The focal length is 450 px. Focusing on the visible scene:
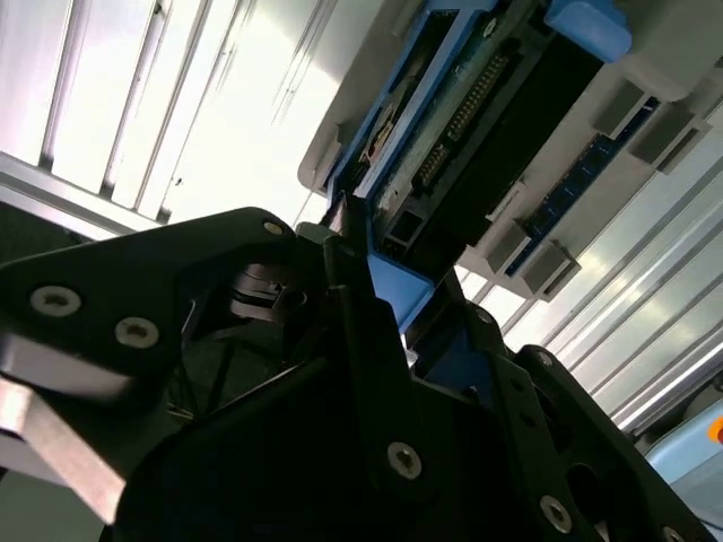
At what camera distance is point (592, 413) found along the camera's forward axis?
105 mm

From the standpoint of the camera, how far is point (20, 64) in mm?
265

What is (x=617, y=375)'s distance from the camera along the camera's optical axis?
40.5cm

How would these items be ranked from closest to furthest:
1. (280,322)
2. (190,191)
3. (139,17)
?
1. (280,322)
2. (139,17)
3. (190,191)

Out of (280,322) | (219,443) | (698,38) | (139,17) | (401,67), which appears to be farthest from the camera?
(139,17)

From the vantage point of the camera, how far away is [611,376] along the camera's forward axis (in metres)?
0.41

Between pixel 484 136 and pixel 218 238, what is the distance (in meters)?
0.07

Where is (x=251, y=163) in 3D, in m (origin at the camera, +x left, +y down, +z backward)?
(0.072, -0.071, -0.299)

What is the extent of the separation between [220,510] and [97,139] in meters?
0.30

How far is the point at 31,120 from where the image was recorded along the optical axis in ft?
0.92

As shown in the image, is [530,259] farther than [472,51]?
Yes

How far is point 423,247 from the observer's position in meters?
0.12

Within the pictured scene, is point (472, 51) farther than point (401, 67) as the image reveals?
No

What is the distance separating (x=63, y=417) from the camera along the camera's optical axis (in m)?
0.06

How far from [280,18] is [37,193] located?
0.20 m

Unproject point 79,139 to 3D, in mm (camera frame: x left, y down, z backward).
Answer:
(182, -84, -289)

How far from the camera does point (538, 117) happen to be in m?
0.10

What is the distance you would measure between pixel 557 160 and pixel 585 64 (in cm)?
21.2

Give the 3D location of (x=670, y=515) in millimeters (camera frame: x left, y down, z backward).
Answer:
(-58, 46, -82)

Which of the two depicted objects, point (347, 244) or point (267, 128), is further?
point (267, 128)

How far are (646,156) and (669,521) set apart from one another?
260 millimetres

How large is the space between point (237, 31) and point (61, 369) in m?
0.25

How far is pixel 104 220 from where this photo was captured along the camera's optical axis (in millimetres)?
318
